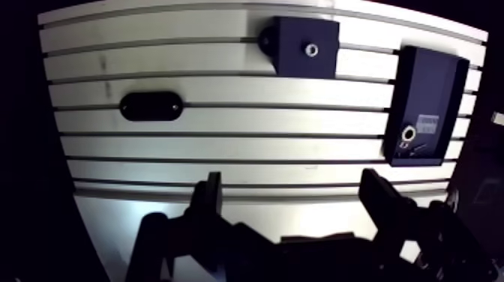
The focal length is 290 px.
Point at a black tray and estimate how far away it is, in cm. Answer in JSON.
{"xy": [433, 75], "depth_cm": 40.1}
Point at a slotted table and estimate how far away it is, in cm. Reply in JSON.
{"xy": [225, 148], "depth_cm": 47.2}
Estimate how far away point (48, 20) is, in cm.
36.3
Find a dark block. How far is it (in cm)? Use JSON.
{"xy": [289, 47], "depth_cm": 32.8}
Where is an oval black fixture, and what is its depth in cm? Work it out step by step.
Location: (150, 106)
Endpoints: (151, 91), (151, 121)
Size in the image = 121 − 91 = 30 px
Real size ≈ 4.5 cm
Depth = focal length × real size / size in the image = 290 × 4.5 / 30 = 43.5 cm
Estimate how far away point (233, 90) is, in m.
0.427
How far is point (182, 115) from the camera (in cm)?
44.5
